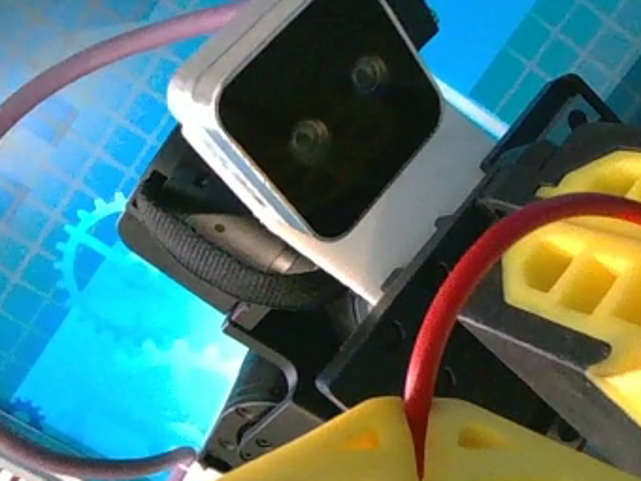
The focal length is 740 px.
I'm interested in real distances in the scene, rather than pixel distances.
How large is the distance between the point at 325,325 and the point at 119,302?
50.7 centimetres

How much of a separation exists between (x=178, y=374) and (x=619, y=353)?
694 mm

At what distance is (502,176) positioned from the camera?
0.16 meters

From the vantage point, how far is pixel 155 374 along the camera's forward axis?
768 millimetres

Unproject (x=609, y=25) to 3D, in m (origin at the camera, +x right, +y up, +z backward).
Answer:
(0.265, 0.196, -0.636)

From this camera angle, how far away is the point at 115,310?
0.75 metres

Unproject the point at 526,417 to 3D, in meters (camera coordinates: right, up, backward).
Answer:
(0.046, -0.039, -0.164)

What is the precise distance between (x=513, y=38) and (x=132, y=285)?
16.84 inches

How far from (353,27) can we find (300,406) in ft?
0.51

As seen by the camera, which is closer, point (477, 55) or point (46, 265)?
point (477, 55)

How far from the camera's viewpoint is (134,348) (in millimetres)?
760

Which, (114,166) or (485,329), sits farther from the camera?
(114,166)

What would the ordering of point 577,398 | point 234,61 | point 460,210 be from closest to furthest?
point 577,398 < point 234,61 < point 460,210

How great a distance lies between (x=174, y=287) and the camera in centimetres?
73.7

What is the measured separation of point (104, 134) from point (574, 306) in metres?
0.63

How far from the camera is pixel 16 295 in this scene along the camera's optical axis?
2.446 feet

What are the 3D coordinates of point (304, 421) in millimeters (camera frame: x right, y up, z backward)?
(-5, -63, -268)

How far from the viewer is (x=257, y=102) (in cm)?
14.4

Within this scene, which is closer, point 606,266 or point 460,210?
point 606,266

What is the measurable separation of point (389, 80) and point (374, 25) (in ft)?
0.04

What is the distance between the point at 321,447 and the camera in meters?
0.08

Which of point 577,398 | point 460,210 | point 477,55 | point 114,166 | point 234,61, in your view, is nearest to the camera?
point 577,398

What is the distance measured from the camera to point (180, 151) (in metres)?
0.22
